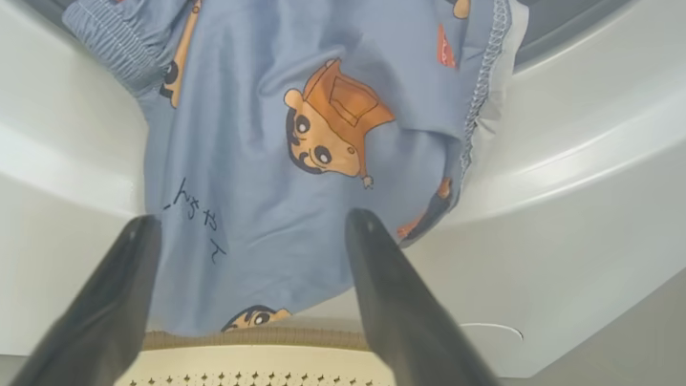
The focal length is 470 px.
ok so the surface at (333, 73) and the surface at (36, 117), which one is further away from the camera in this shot surface at (36, 117)
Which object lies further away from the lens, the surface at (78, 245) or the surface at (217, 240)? surface at (78, 245)
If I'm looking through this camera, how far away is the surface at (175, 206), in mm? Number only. 172
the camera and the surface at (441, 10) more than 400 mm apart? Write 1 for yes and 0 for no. 0
